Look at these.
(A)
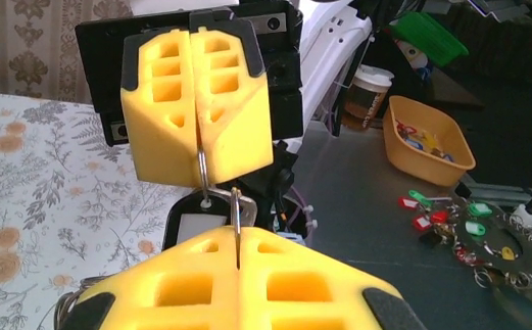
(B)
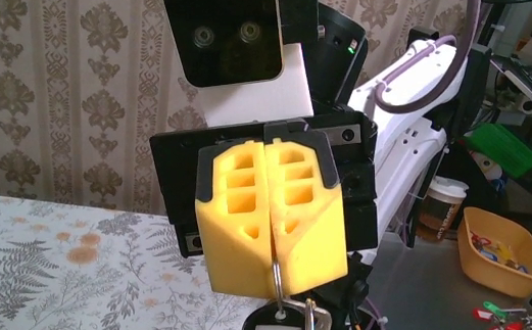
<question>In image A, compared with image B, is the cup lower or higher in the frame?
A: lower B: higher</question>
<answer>B</answer>
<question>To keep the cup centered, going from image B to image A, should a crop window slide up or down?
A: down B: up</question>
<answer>B</answer>
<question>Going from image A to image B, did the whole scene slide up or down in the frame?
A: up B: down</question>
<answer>B</answer>
